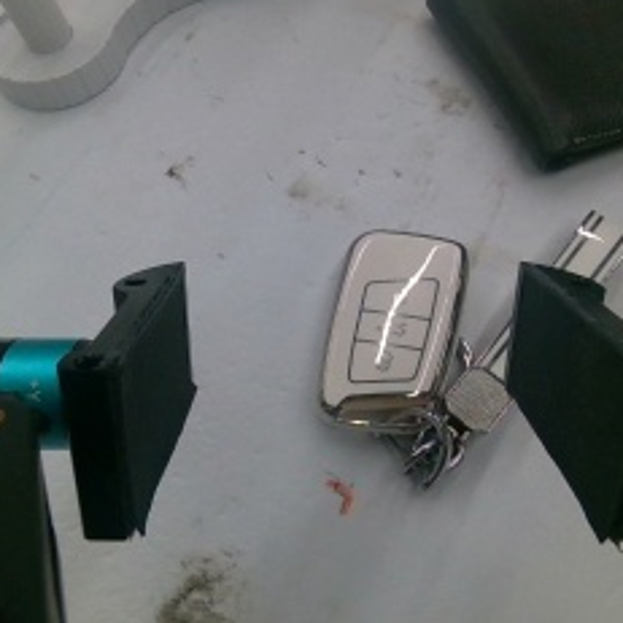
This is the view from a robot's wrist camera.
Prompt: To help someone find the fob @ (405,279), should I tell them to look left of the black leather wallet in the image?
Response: yes

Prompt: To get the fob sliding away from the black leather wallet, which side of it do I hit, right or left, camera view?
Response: right

